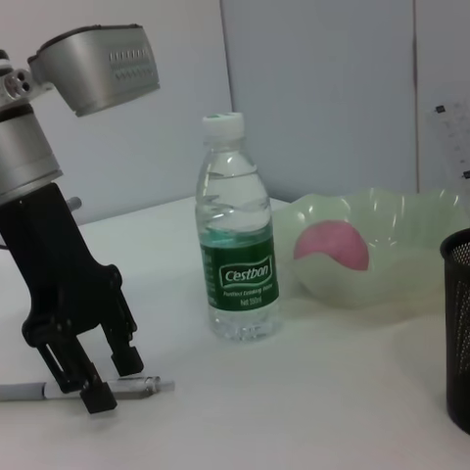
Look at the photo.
width of the bottle in scene	5.7 cm
approx. length of the bottle	17.8 cm
